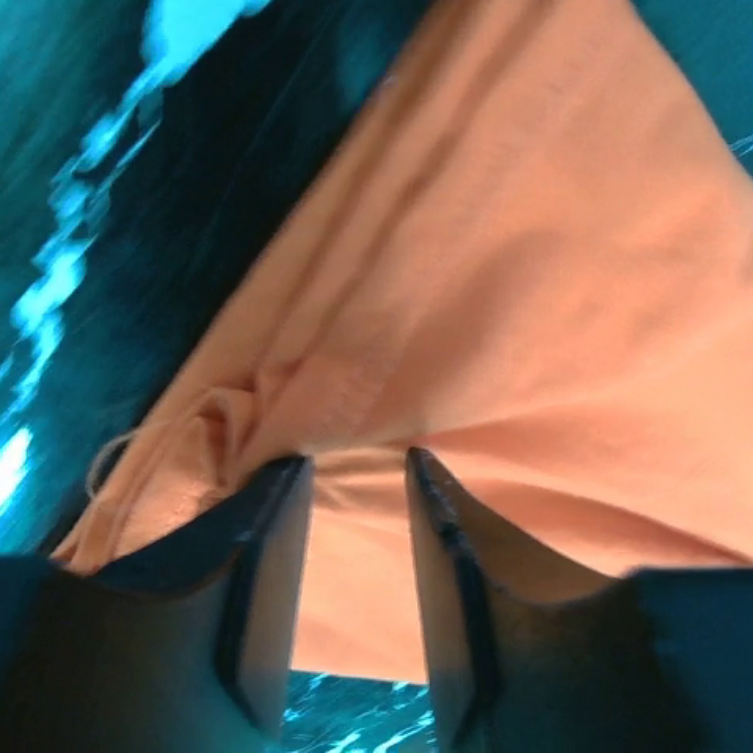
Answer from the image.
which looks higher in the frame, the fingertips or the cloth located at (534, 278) the cloth located at (534, 278)
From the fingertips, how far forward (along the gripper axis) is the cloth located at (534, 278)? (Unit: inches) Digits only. 0.6
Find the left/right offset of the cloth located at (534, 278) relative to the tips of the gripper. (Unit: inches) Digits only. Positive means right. +1.5
